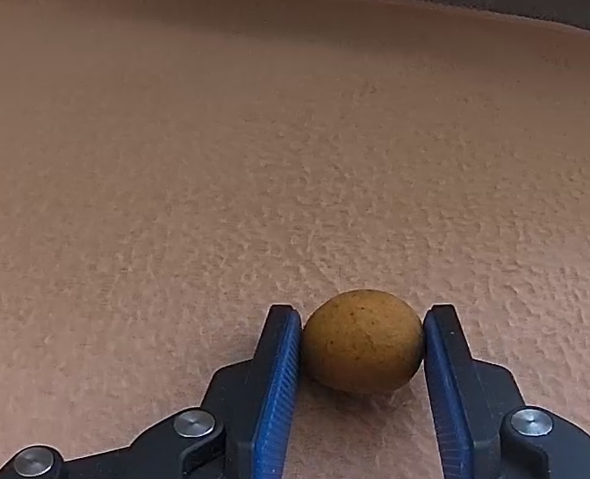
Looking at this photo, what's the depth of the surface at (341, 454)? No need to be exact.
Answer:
0.12m
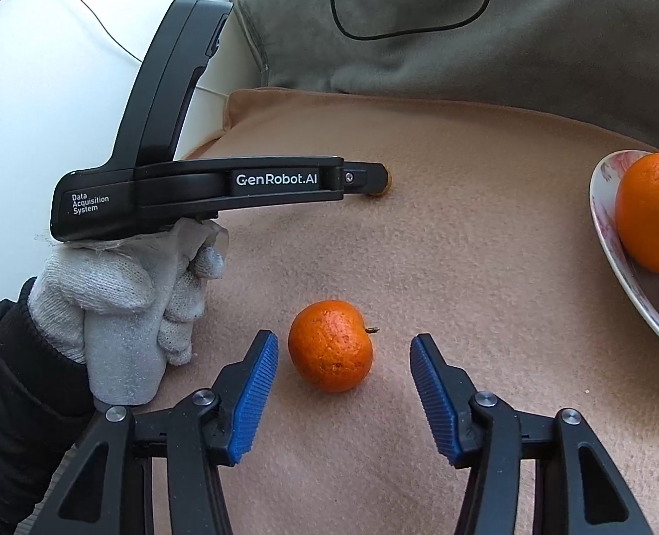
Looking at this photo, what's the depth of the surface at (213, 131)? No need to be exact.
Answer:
0.40m
